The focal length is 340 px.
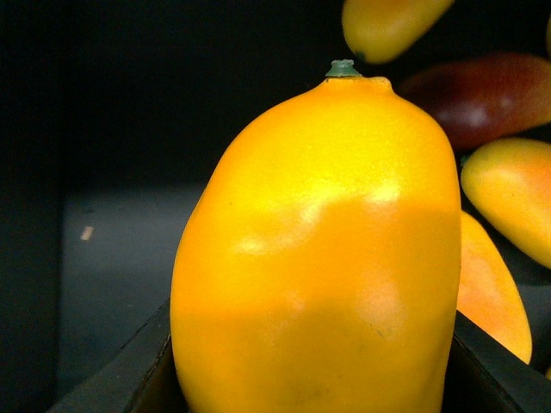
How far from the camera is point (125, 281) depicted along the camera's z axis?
0.289m

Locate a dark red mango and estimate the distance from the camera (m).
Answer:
[490,95], 0.246 m

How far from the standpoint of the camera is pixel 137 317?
0.283m

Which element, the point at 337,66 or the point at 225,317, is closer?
the point at 225,317

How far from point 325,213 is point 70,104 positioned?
13.25 inches

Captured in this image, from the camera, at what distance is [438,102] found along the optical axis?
25.4 cm

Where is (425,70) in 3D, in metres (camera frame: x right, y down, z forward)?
(0.119, -0.111, 0.270)

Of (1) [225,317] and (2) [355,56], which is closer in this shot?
(1) [225,317]

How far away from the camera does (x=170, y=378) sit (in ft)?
0.230

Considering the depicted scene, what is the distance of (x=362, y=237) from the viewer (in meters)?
0.060

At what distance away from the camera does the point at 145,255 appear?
291 mm

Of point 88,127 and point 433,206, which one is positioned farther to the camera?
point 88,127

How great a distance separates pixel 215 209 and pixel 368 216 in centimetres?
2.9

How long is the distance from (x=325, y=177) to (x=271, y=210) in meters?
0.011

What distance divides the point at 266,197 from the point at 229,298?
19mm

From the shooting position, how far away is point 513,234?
0.763 ft

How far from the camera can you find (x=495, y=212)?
0.232 m

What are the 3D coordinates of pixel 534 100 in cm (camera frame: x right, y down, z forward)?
(18.7, -8.0, 24.6)
